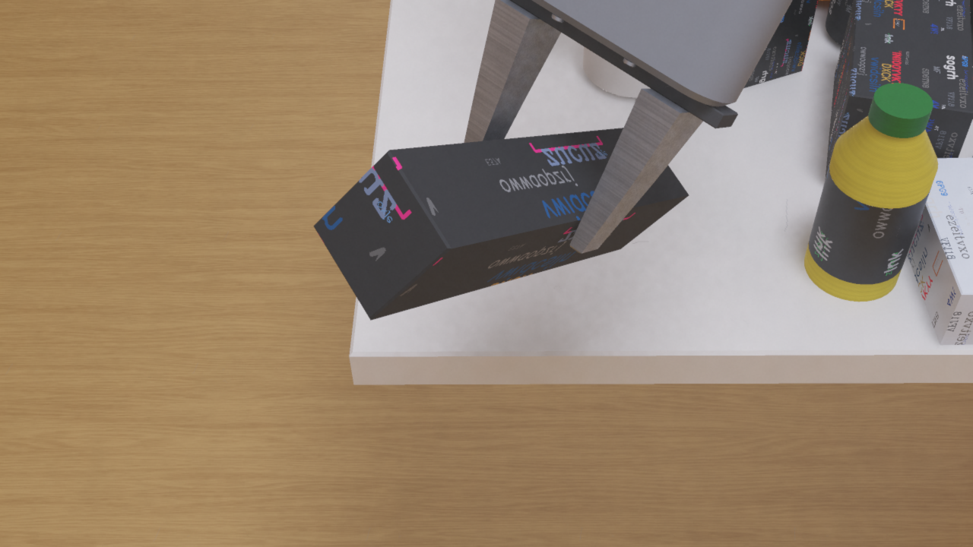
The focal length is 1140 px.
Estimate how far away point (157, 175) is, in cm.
211.4
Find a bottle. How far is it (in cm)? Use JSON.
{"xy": [873, 197], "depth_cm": 61.3}
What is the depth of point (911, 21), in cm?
73.2
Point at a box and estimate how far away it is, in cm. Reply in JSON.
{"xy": [475, 216], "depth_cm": 38.6}
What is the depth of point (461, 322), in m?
0.665
